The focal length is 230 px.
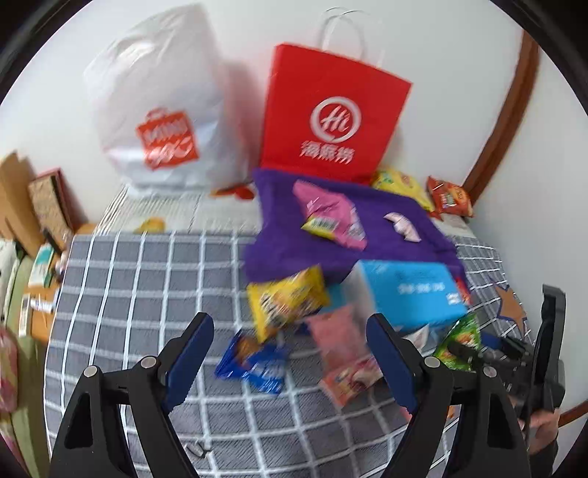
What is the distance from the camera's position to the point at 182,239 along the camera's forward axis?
0.276 meters

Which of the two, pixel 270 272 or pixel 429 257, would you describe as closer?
pixel 270 272

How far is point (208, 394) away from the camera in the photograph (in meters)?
0.171

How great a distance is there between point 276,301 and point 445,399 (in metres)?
0.179

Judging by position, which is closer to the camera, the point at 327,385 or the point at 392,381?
the point at 392,381

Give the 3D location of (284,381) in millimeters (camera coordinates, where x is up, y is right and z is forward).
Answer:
(-122, -6, 195)

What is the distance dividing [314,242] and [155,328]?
221mm

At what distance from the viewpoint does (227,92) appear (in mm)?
262

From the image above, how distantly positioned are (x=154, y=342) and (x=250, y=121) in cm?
41.4

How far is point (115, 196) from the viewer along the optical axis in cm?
32.8

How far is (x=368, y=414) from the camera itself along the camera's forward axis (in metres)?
0.179

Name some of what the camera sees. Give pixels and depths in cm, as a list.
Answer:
- blue packet (254, 362): 19.3 cm
- pink packet (346, 360): 20.7 cm
- yellow packet (285, 298): 21.2 cm

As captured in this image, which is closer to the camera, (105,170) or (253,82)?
(253,82)

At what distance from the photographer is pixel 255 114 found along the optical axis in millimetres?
383

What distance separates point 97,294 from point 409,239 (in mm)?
497

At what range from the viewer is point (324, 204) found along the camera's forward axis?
307 millimetres

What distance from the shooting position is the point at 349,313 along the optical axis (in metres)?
0.231

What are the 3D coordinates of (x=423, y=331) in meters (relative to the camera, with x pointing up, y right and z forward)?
(-0.079, 0.138, 0.195)
